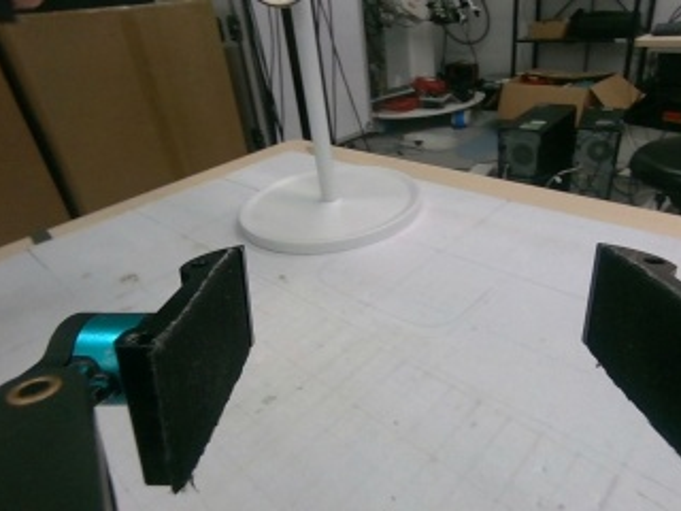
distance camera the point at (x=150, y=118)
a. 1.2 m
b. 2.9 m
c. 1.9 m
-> c
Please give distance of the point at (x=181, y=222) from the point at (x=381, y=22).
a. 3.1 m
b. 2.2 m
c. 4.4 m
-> a
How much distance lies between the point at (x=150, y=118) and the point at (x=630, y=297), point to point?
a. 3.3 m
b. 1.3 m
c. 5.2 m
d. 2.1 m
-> d
